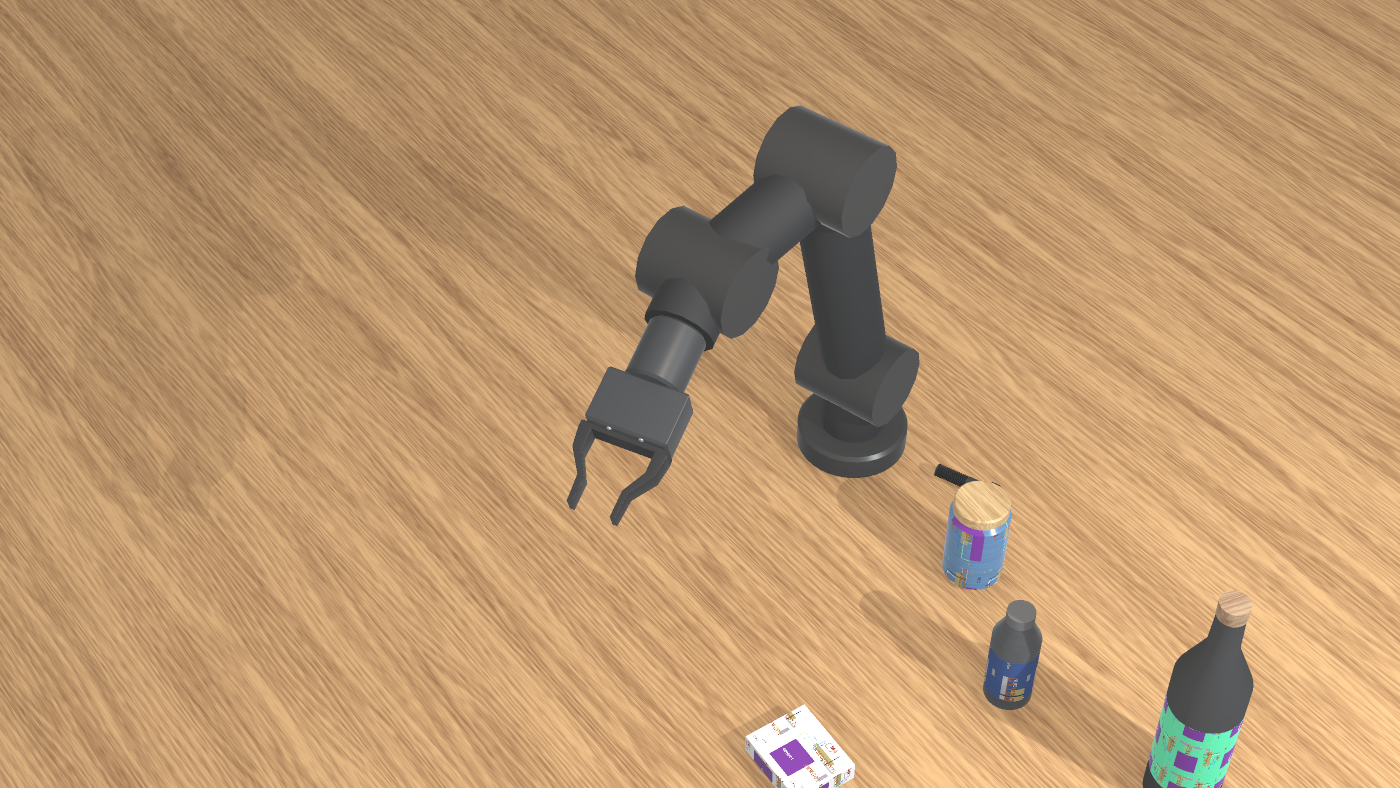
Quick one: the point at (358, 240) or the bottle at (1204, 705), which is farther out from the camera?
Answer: the point at (358, 240)
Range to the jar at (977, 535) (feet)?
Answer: about 7.3 feet
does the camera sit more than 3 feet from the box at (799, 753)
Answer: yes
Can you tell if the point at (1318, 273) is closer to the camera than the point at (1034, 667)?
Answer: no
